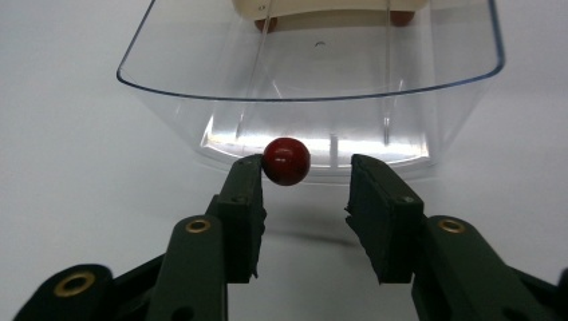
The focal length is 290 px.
how far apart the spot at pixel (146, 70) and the little red ball at (286, 161)
A: 12.6 in
B: 22.5 in
C: 7.1 in
C

Is the distance from the camera to the spot at pixel (146, 70) smaller than the distance from the camera to the little red ball at (286, 161)?
A: No
B: Yes
A

how much further is the spot at pixel (464, 127) than the spot at pixel (386, 253) from the cam
A: 2.6 in
B: 1.5 in
A

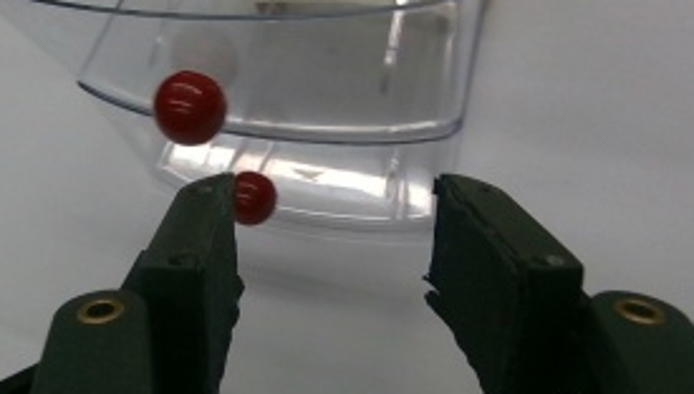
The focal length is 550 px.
how far apart the spot at pixel (258, 152) and the small red knob at (188, 107)
A: 14.4 in
B: 7.8 in
C: 4.3 in
C

Is the distance from the camera to the small red knob at (188, 107) smaller than the distance from the camera to the spot at pixel (659, 51)?
A: Yes
B: No
A

